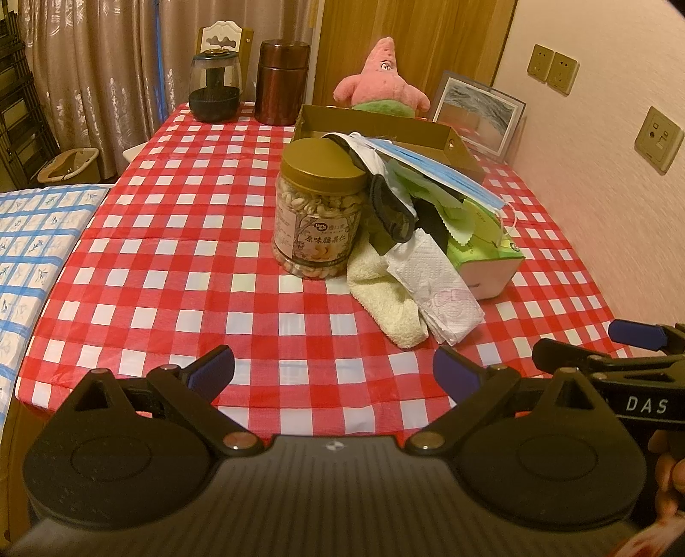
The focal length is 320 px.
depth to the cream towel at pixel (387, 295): 35.0 cm
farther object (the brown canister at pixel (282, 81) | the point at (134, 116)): the point at (134, 116)
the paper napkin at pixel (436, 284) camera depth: 31.7 cm
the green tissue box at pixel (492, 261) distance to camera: 32.0 cm
